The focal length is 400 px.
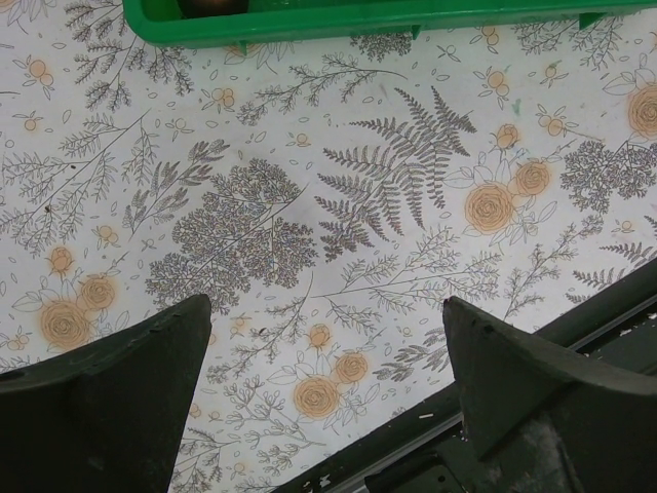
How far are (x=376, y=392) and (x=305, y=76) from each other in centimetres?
26.6

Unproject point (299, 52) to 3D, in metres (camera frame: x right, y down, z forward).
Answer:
(-0.023, -0.149, 0.301)

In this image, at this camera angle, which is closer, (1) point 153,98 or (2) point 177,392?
(2) point 177,392

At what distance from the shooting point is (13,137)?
0.308 m

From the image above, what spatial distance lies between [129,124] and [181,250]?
10.4 cm

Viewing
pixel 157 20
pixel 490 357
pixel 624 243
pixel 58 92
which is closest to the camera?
pixel 490 357

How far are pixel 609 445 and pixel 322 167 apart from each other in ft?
0.904

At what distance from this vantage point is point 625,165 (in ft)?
1.043

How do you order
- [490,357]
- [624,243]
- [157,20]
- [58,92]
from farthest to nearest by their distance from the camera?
[624,243] → [58,92] → [157,20] → [490,357]

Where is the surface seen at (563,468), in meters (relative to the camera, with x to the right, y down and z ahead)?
(0.043, 0.040, 0.073)

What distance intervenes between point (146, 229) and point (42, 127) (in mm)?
109

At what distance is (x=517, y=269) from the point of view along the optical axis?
33.0 cm

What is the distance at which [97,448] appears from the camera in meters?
0.077

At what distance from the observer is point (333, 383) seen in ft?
1.129

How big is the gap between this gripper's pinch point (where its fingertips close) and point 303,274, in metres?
0.180

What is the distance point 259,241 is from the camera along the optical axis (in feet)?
1.062

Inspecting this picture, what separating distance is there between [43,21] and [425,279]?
0.353 metres

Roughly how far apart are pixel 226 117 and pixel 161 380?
24.7cm

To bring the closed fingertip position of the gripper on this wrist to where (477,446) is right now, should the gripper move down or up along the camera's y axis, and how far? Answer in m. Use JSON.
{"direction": "down", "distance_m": 0.037}

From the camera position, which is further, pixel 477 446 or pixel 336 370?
pixel 336 370

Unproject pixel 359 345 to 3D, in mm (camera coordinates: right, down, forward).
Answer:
(25, 81, 339)

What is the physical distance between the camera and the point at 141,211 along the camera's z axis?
0.318m

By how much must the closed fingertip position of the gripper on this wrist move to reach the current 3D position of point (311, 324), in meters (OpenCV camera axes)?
(-0.013, 0.042, 0.186)

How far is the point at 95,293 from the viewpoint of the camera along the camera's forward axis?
1.078 feet

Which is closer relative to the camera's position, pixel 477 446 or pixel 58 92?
pixel 477 446

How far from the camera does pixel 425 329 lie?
0.337m

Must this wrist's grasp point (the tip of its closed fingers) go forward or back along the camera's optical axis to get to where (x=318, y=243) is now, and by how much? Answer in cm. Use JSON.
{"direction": "forward", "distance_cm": 17.5}
